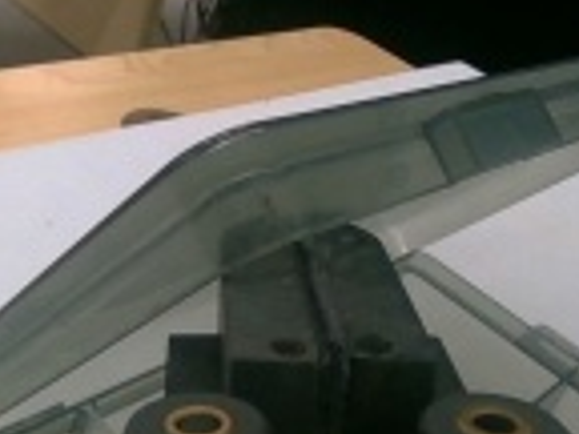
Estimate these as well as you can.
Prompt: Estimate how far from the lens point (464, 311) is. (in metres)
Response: 0.297

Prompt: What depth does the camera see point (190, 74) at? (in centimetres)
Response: 52.7

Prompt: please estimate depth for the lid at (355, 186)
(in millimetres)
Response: 99

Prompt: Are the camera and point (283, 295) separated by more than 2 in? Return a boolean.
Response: True

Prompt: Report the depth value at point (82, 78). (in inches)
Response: 19.1

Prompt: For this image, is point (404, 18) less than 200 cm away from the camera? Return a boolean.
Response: True

